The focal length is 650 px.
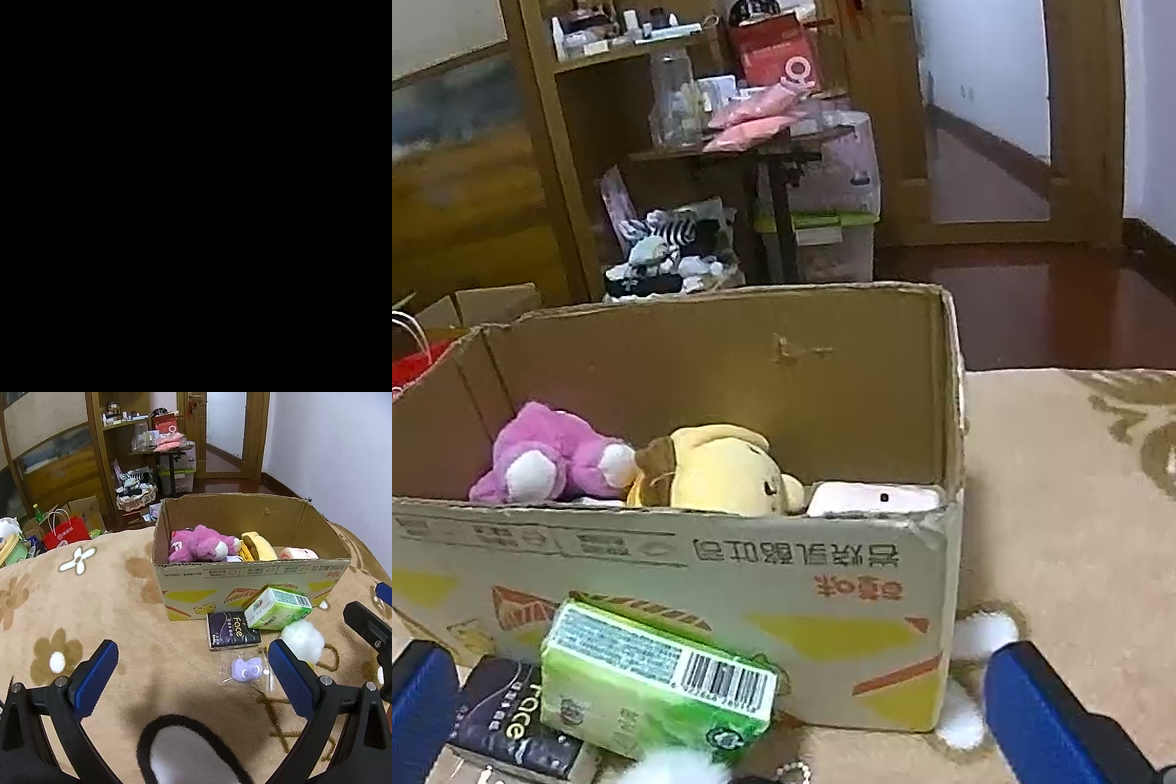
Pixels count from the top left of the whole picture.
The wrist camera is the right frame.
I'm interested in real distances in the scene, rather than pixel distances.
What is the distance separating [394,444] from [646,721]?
7.08 inches

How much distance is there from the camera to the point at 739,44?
1.520m

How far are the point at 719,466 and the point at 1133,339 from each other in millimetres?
1473

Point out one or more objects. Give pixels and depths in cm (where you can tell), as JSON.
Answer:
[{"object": "green tissue pack", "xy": [658, 676], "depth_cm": 18.6}, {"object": "pink plush", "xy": [546, 464], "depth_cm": 25.8}, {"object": "cardboard box", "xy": [684, 564], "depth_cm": 18.3}, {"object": "small table", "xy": [758, 154]}, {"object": "yellow plush", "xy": [715, 486], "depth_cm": 26.4}]

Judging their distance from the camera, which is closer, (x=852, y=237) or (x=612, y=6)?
(x=612, y=6)

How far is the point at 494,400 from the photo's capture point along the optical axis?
337 millimetres

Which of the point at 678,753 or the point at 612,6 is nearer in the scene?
the point at 678,753

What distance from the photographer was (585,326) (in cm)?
31.8

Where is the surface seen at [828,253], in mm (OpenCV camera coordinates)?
(110, -340, 1572)

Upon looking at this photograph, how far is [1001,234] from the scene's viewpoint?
1969 millimetres

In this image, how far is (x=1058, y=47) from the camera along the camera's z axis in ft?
5.331

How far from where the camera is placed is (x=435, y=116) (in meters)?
1.274

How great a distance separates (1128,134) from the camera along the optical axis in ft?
5.706

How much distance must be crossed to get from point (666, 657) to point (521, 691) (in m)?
0.082

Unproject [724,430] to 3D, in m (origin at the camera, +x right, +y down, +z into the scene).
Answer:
(-0.027, 0.018, 0.299)

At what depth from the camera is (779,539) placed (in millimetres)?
169

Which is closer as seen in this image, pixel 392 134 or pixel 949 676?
pixel 949 676

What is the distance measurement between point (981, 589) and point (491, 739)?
0.706 feet
